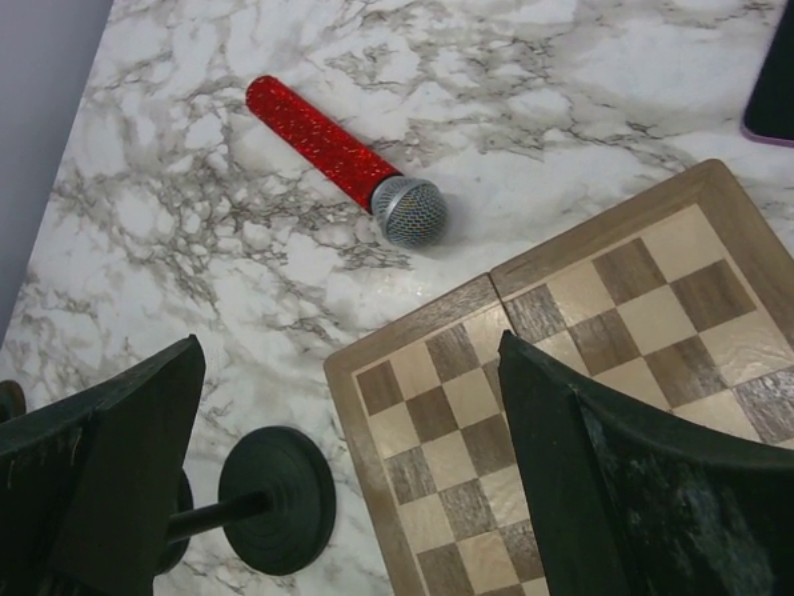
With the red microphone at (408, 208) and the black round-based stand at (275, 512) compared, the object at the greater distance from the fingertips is the black round-based stand.
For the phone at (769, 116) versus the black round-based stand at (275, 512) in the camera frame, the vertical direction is up.
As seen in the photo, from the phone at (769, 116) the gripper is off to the left.
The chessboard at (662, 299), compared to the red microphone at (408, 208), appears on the right side in the image.
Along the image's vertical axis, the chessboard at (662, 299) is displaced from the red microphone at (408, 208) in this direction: down.
